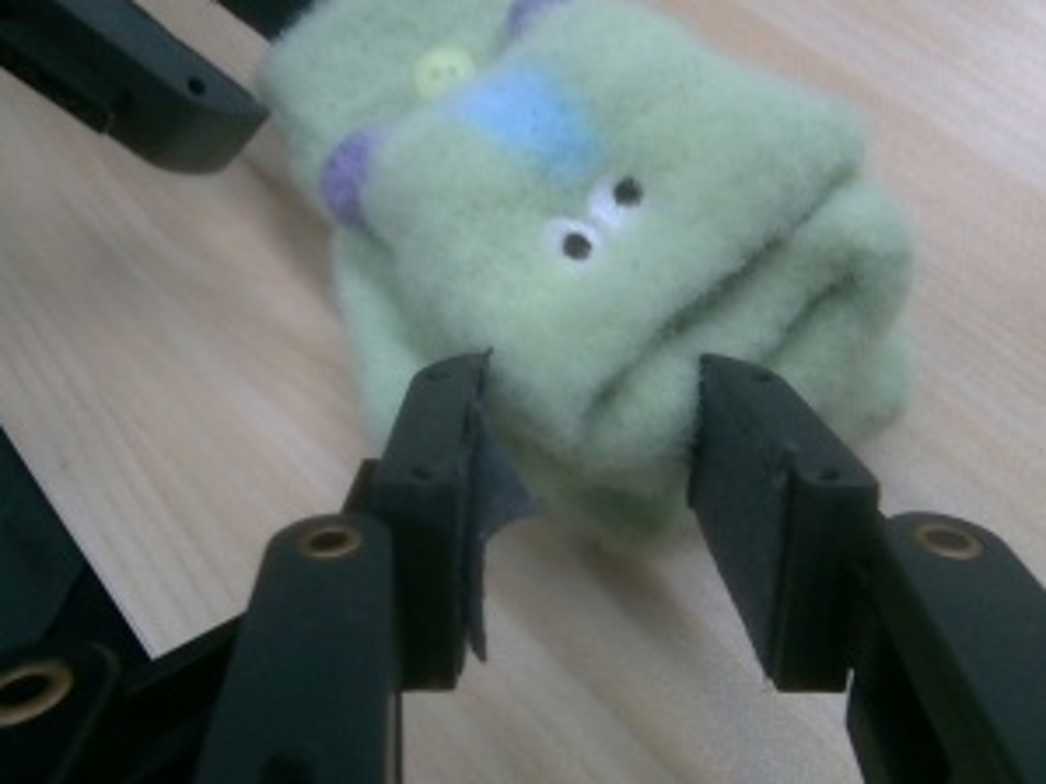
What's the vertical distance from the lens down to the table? 0.136 meters
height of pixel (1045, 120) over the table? 0.000 meters
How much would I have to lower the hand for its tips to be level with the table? 0.031 meters
